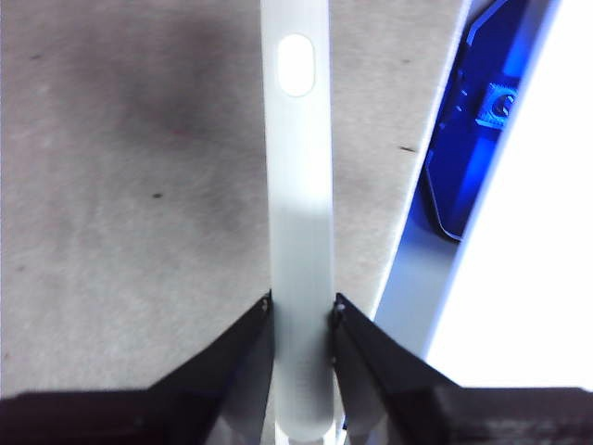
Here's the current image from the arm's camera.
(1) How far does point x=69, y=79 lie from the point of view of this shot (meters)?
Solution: Looks like 0.272 m.
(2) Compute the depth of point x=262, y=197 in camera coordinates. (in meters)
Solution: Its depth is about 0.260 m.
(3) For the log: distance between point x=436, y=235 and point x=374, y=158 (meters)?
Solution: They're about 0.901 m apart.
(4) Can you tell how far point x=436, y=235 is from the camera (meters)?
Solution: Maybe 1.088 m.
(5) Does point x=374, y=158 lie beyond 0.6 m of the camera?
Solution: No
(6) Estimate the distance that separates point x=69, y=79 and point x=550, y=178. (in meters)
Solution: 0.295 m
